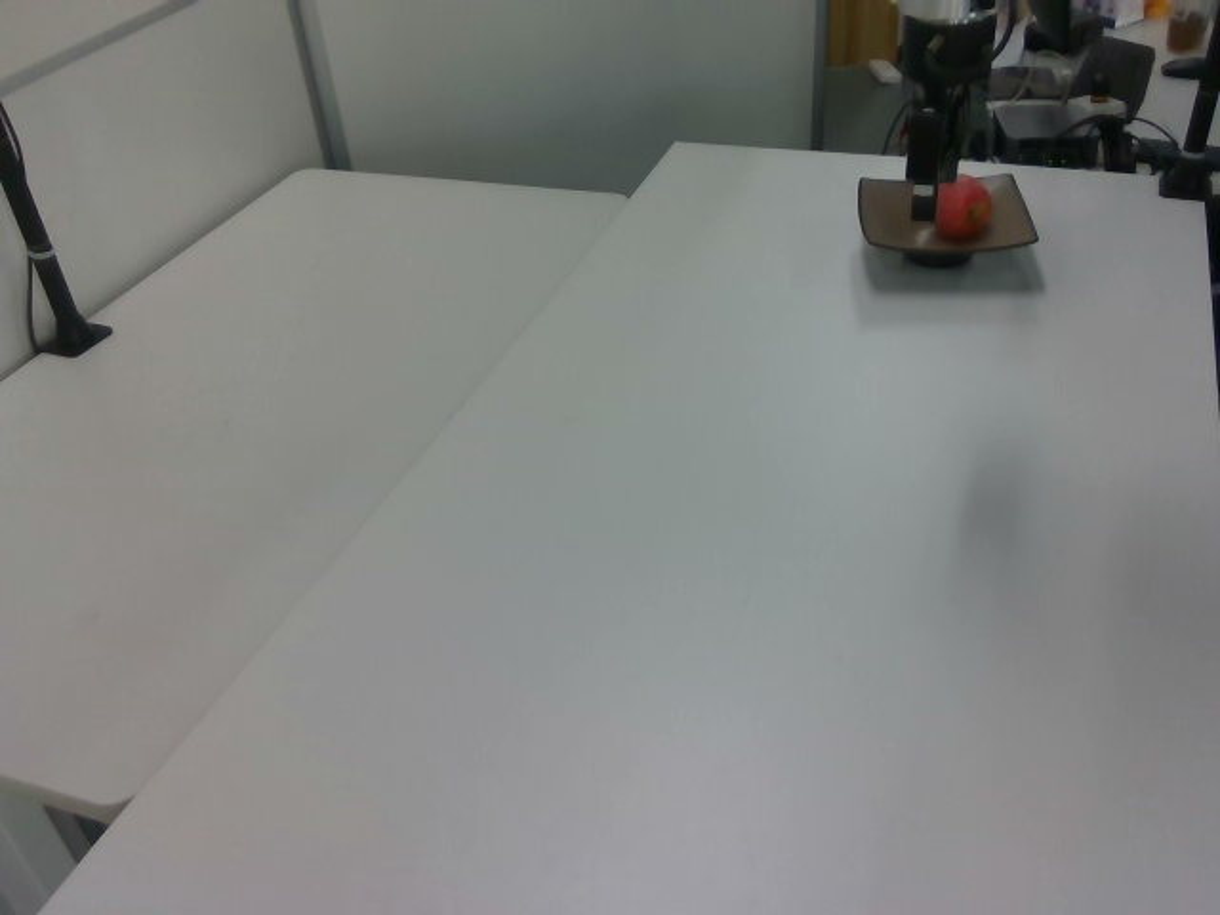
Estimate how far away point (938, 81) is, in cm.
97.2
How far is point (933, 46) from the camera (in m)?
0.960
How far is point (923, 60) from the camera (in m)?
0.970
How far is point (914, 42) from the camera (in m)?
0.971
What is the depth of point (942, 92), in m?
0.976
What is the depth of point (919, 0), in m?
0.941
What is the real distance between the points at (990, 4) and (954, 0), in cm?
2.8
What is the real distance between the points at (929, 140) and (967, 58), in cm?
7.2
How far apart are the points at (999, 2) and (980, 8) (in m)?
0.021
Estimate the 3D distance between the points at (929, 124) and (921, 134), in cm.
1.0
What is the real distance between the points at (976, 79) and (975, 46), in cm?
2.8
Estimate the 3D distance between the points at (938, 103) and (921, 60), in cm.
4.0
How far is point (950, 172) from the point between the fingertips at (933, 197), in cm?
4.5
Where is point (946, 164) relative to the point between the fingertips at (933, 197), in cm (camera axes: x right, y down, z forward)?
1.9, -3.5, 2.3
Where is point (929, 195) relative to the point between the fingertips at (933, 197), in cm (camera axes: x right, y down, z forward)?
-1.9, 1.1, -5.8
